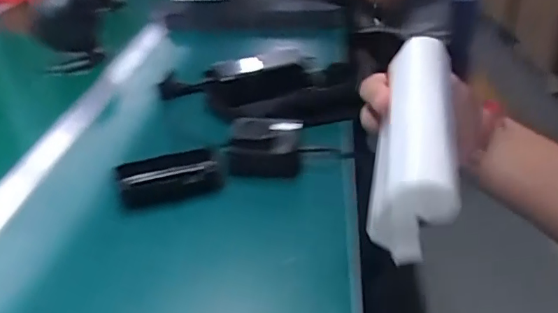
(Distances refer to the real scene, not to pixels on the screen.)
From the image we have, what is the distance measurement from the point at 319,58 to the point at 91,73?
16.40 inches

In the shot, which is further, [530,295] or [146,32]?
[146,32]

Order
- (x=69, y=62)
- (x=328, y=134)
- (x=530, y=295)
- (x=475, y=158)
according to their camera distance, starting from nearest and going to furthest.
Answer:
(x=475, y=158)
(x=530, y=295)
(x=328, y=134)
(x=69, y=62)

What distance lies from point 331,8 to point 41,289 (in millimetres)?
705

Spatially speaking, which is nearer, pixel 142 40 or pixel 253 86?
pixel 253 86

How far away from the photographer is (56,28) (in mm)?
816

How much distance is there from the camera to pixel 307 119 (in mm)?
643

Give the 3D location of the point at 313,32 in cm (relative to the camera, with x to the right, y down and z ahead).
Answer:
(6.5, -23.2, 92.7)

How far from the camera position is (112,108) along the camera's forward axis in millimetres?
786

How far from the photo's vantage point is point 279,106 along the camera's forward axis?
637 mm

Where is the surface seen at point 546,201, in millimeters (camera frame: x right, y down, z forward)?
(208, 35, 382)

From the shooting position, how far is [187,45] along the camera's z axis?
3.079 ft

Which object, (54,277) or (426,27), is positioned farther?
(426,27)

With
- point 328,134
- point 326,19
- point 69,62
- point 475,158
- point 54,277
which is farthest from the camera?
point 326,19

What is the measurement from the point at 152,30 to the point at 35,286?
22.81 inches

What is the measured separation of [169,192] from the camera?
51.8cm

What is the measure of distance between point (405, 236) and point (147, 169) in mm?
346

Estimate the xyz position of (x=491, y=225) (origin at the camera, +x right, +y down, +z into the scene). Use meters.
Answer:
(0.179, 0.058, 0.415)

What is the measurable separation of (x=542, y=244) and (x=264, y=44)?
61.6 cm

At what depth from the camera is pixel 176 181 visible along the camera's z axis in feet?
1.711

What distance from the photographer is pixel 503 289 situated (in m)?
0.440

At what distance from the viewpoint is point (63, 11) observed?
31.23 inches
